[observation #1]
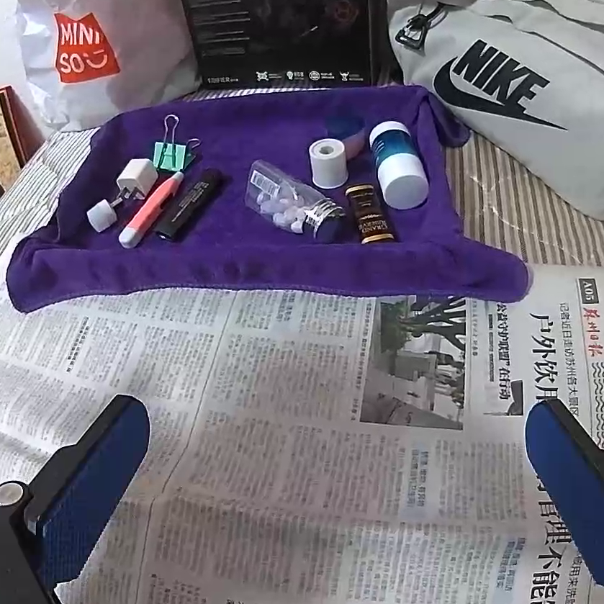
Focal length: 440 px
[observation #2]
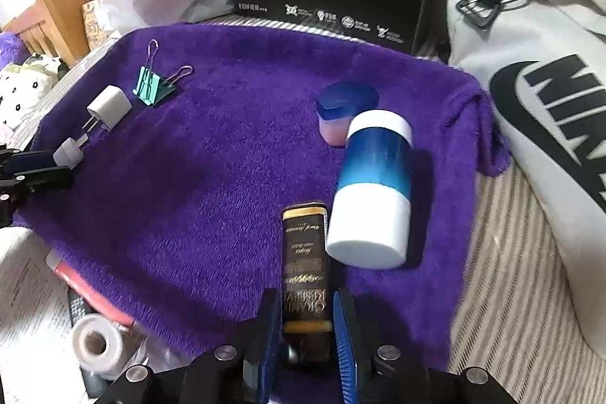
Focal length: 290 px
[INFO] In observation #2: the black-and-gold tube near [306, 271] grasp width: 0.9 inches
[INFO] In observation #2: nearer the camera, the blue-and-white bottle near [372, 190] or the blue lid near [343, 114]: The blue-and-white bottle
